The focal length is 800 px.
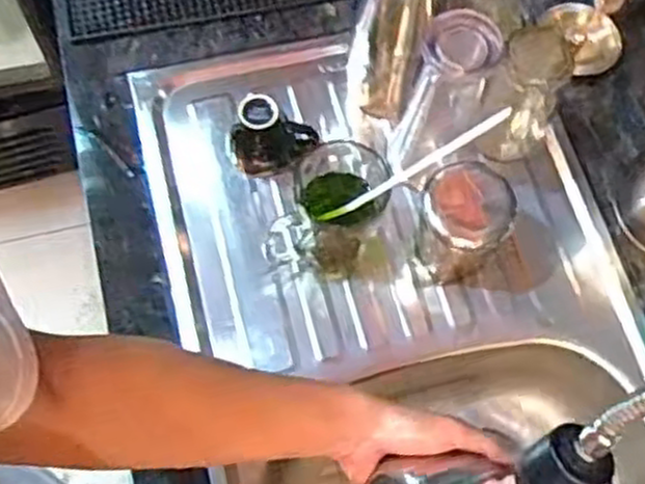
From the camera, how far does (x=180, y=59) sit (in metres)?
0.794

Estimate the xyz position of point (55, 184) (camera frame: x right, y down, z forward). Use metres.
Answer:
(-0.532, -0.115, 1.596)

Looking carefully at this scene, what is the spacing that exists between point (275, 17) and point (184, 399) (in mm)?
452

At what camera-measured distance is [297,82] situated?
786 millimetres

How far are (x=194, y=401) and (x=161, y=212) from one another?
13.22 inches

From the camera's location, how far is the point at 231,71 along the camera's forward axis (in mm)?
788

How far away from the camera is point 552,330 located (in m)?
0.695

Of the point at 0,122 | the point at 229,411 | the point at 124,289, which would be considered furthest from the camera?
the point at 0,122

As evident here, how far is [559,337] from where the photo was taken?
0.692 metres

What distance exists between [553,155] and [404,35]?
191 millimetres

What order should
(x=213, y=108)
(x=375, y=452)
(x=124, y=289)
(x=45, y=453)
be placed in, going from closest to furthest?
(x=45, y=453) < (x=375, y=452) < (x=124, y=289) < (x=213, y=108)

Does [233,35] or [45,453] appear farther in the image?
[233,35]

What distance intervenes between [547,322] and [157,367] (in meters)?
0.366

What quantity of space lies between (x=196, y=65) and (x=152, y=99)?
0.064m

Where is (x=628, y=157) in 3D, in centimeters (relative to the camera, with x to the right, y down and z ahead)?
(29.3, -8.1, 75.6)

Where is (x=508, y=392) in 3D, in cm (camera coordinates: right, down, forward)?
(18.0, 14.5, 76.9)

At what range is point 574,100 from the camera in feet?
2.536

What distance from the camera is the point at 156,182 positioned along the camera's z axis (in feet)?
2.591

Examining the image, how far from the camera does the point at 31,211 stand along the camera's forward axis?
160.9cm

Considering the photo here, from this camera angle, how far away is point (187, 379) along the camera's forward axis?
50.0 cm

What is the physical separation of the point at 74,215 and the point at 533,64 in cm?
118.3

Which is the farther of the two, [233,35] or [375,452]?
[233,35]
